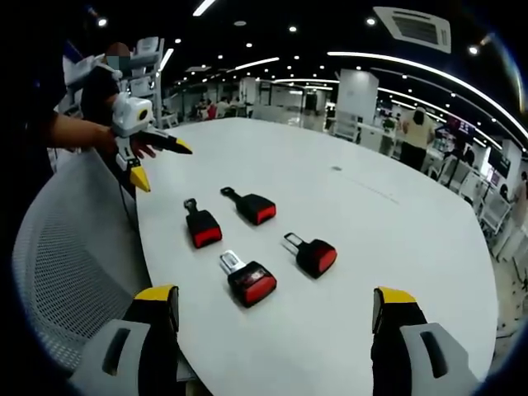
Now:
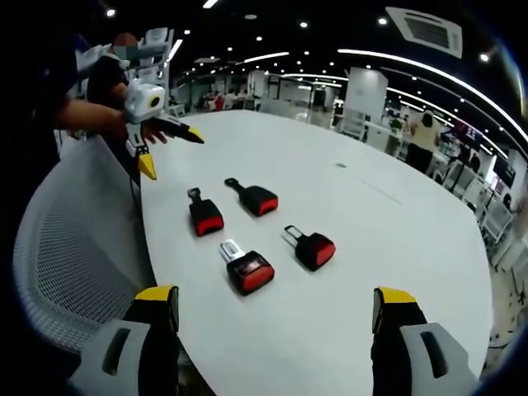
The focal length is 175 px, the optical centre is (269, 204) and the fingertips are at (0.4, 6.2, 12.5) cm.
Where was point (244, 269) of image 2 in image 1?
[245, 280]
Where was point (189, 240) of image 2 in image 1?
[187, 252]
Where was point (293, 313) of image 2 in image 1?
[298, 322]
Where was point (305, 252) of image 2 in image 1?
[307, 260]
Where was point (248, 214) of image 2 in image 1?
[246, 223]
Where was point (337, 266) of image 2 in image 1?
[339, 271]
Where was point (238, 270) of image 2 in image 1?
[240, 281]
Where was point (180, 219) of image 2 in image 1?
[177, 231]
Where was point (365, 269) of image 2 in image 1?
[367, 272]
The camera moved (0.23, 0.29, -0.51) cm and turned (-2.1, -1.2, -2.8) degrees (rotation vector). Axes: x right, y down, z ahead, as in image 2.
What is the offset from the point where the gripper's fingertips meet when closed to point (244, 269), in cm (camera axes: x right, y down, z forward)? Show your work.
Match in image 1: (245, 280)
Lens distortion: small
Corrected for the turn = (245, 280) rotated by (2.1, 1.2, 2.8) degrees = (246, 271)
Parallax in x = 246 - 244 = 2 px, too small to triangulate
Depth by eye: about 20.8 cm
Right of the camera: about -3.2 cm
Down from the camera: about 8.2 cm
Offset = (right, down, depth) - fingertips = (-3.2, 8.2, 20.8) - (0.4, 6.2, 12.5) = (-3.6, 2.0, 8.3) cm
Between the fingers? no
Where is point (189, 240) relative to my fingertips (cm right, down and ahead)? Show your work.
Match in image 1: (187, 252)
Lens distortion: too large to triangulate
Depth by eye: about 26.8 cm
Right of the camera: about -13.5 cm
Down from the camera: about 6.1 cm
Offset = (right, down, depth) - fingertips = (-13.5, 6.1, 26.8) - (0.4, 6.2, 12.5) = (-13.9, -0.1, 14.3) cm
Between the fingers? no
